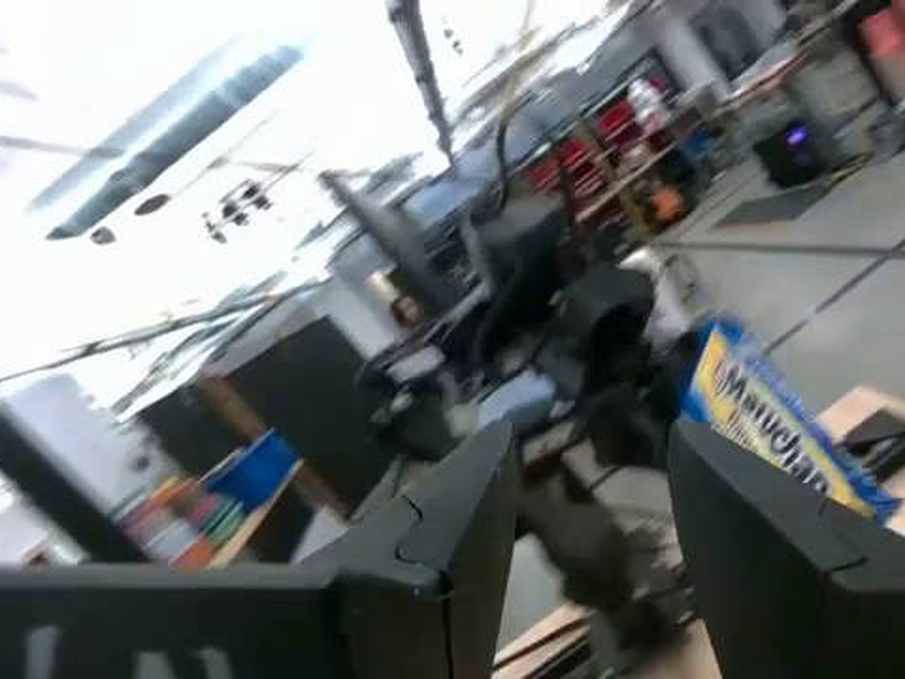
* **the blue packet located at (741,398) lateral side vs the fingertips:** right
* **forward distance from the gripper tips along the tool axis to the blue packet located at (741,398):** 18.3 cm
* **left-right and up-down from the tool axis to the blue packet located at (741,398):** right: 9.2 cm / down: 7.7 cm
